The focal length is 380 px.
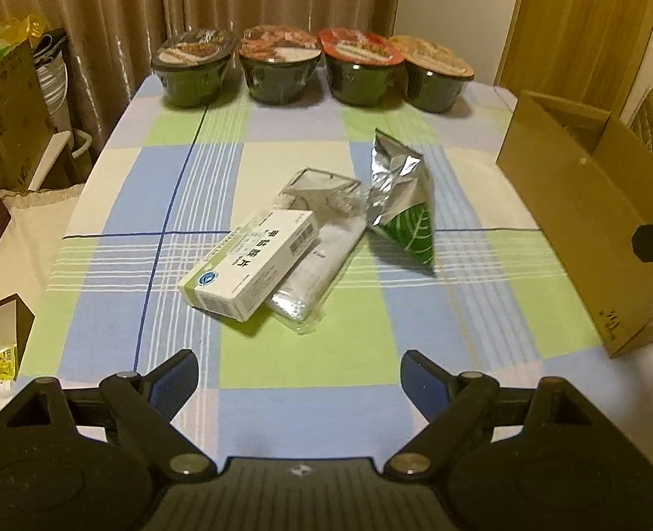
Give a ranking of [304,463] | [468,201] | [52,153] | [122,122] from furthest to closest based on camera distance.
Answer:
[52,153] → [122,122] → [468,201] → [304,463]

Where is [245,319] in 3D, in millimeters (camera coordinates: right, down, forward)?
(-62, 42, 285)

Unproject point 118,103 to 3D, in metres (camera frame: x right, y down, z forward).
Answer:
(-0.924, -0.733, 1.398)

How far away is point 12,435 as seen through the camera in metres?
0.051

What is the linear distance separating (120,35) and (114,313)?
1.410m

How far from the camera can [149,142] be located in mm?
477

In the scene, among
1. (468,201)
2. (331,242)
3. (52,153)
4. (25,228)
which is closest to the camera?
(331,242)

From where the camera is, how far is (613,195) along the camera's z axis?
0.299 meters

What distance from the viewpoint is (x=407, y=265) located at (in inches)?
14.83

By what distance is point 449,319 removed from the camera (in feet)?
1.108

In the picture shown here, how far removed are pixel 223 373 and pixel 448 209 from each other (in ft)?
1.050

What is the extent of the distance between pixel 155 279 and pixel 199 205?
110 millimetres

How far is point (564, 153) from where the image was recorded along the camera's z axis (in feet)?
1.205

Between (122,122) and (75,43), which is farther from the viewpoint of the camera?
(75,43)

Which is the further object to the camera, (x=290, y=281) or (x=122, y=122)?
(x=122, y=122)

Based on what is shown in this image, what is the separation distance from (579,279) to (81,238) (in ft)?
1.865

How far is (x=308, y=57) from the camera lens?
505 mm

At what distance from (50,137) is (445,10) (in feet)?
4.623

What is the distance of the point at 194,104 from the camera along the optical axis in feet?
1.769

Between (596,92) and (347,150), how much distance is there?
0.838 meters

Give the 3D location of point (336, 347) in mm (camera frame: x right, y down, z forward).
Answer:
(9, 68, 310)

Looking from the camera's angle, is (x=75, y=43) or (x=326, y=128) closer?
(x=326, y=128)

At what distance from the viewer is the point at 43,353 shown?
0.866ft
